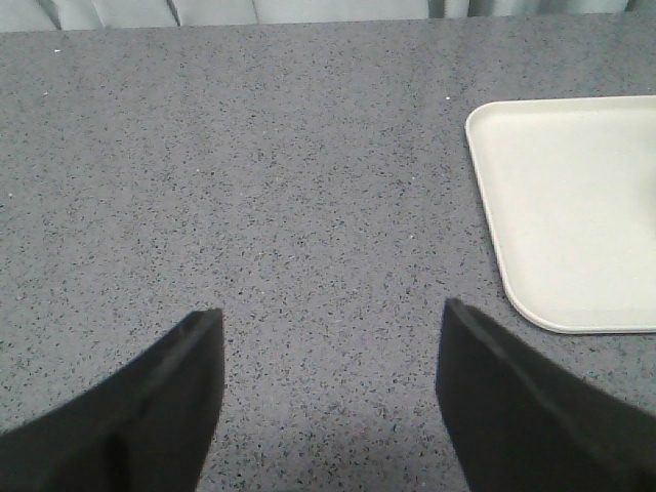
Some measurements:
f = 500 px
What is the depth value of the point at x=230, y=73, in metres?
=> It's roughly 0.506 metres from the lens.
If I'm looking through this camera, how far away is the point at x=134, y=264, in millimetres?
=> Around 365 millimetres.
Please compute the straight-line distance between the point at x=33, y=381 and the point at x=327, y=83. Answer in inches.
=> Best guess: 13.5 inches.
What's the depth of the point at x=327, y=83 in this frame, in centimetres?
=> Looks like 48.7 centimetres.
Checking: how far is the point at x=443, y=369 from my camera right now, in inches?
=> It's 4.6 inches away.
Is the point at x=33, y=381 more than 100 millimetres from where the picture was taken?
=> yes
